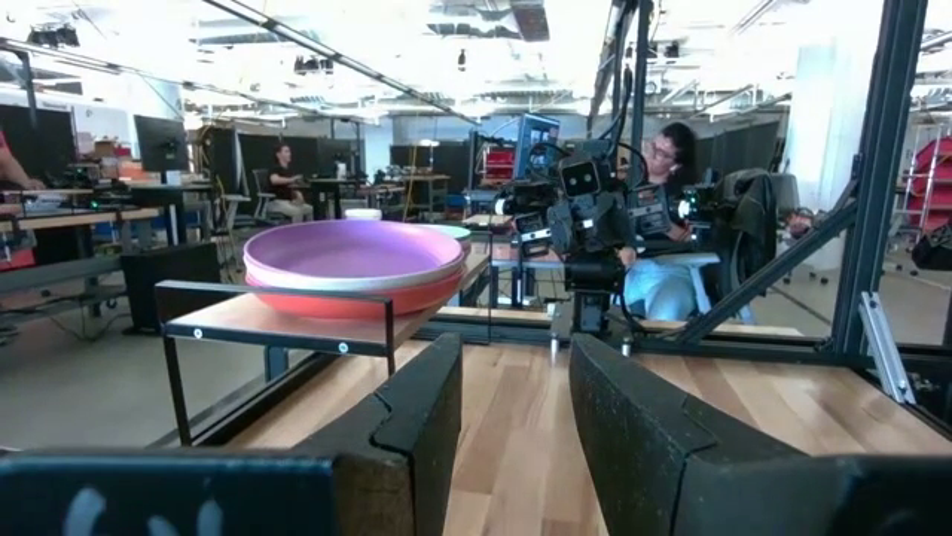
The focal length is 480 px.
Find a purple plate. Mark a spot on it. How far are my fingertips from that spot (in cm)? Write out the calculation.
Where the fingertips would meet: at (523, 356), depth ≈ 11.0 cm
Purple plate: at (335, 253), depth ≈ 48.0 cm
Ahead = object depth - fingertip depth = 48.0 - 11.0 = 37.0 cm
Right of the fingertips ≈ -15.3 cm
Down from the fingertips ≈ -3.7 cm
Distance = √(ahead² + right² + down²) = √(37.0² + (-15.3)² + (-3.7)²) = 40.2 cm
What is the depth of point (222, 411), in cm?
51.3
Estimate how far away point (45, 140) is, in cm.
339.9
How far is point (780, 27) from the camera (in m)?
4.34
